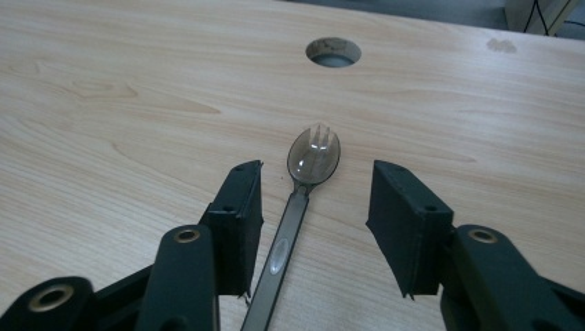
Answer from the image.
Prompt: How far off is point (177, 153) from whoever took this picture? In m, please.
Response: 0.195 m

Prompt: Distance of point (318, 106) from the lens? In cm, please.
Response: 22.2 cm

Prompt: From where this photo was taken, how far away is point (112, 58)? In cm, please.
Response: 26.5 cm

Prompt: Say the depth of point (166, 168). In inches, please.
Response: 7.4 in

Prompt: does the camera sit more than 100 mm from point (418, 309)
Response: yes

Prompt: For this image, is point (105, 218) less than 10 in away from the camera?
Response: yes

